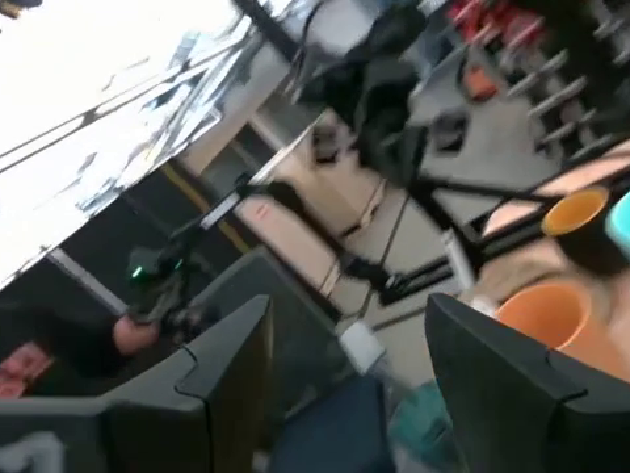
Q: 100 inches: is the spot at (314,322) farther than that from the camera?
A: no
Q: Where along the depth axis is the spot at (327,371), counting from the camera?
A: around 64.7 inches
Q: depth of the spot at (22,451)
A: around 1.4 inches
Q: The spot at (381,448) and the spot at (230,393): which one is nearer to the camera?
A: the spot at (230,393)
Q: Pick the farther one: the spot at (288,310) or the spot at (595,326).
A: the spot at (288,310)
